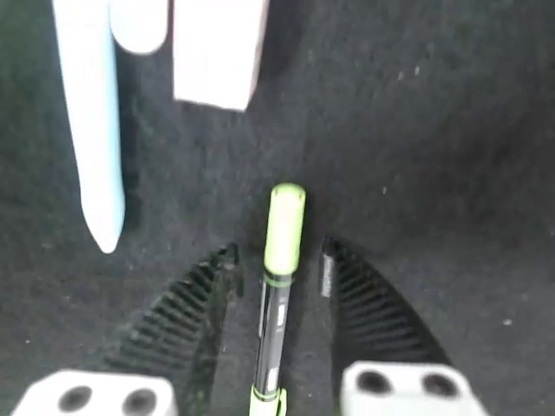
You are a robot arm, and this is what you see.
Say whether the green marker at 285,217 is located less than 7 inches from the camera that shot this.
A) Yes
B) No
A
Say whether the spot at pixel 464,300 is located less than 3 inches from the camera that shot this.
A) No
B) Yes
A
Say whether the spot at pixel 492,381 is located less than 3.4 inches from the camera that shot this.
A) No
B) Yes
A
Say whether the spot at pixel 423,165 is located less than 10 inches from the camera that shot this.
A) No
B) Yes
B
Say whether the spot at pixel 421,283 is located less than 2 inches from the camera that shot this.
A) No
B) Yes
A
Say whether the spot at pixel 308,93 is located less than 2 inches from the camera that shot this.
A) Yes
B) No
B
How far is the spot at pixel 212,313 from me, looking through this camera?
A) 8.3 inches
B) 4.0 inches
C) 1.9 inches
B
